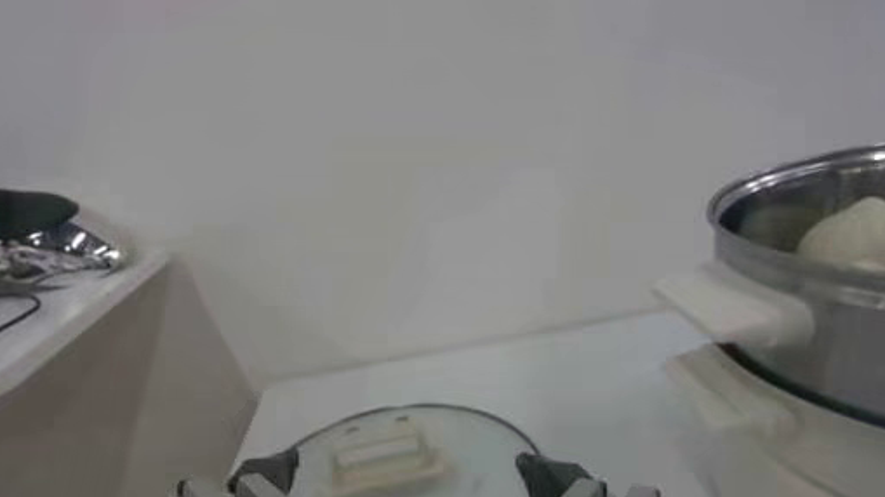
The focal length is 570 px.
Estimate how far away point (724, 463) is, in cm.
39.8
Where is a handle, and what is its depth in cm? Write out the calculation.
Position in the image: (745, 313)
Opposite edges: (666, 278), (805, 342)
Apparent size = √((805 − 666)² + (342 − 278)²) = 153 px
Actual size ≈ 8.0 cm
Distance = focal length × actual size / apparent size = 570 × 8.0 / 153 = 29.8 cm
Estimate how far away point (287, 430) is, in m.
0.641
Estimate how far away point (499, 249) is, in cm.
68.3
